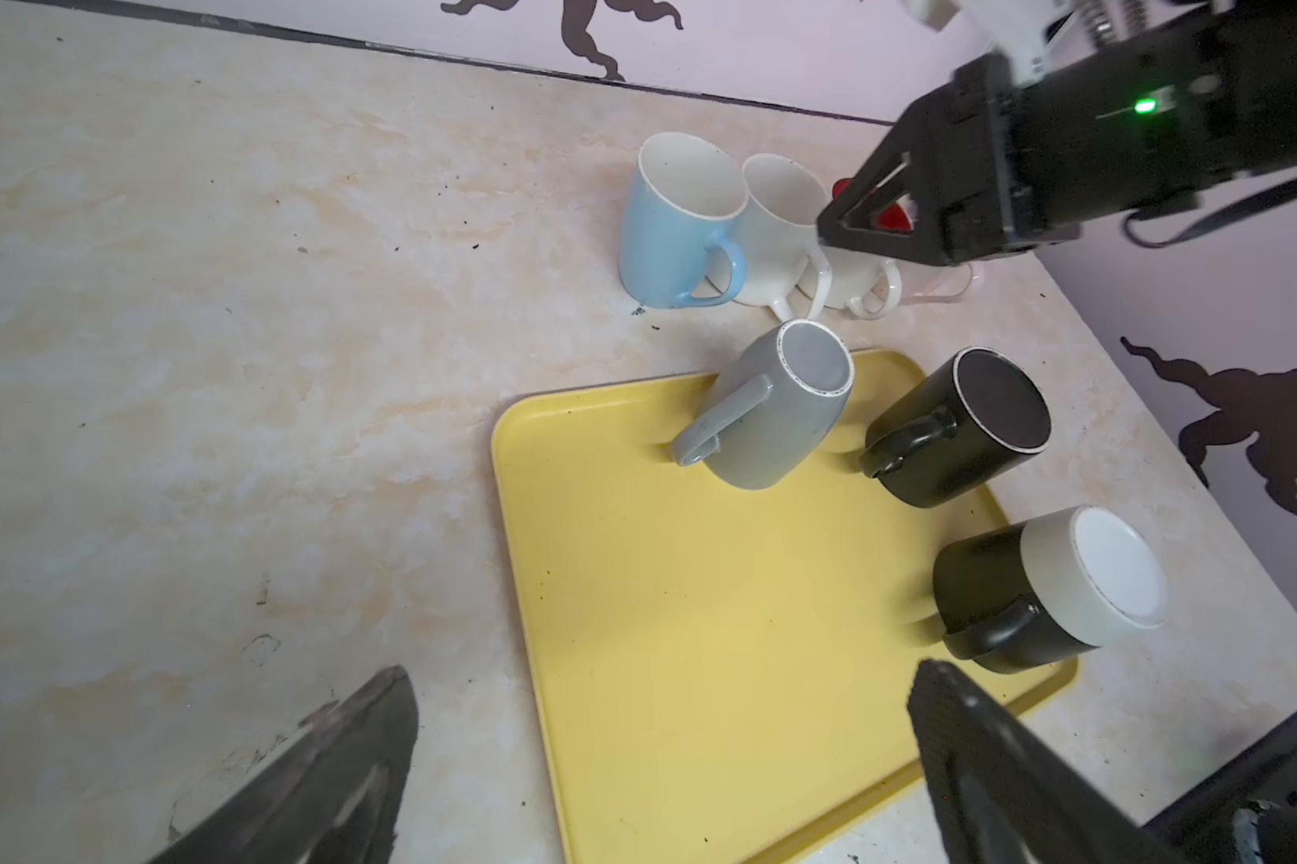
**After rotating the image a quarter turn to the right, would the light blue mug located at (682,169) sit below or above the black mug located at (970,424)? Return JSON.**
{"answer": "above"}

**Printing this photo line by line beginning at the top, would the light blue mug located at (682,169) start printing earlier than the black mug located at (970,424)? Return JSON.**
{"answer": "yes"}

**Horizontally in the camera view, the space between the light blue mug located at (682,169) and the black mug located at (970,424) lies on which side of the black mug located at (970,424), left or right? Return JSON.**
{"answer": "left"}

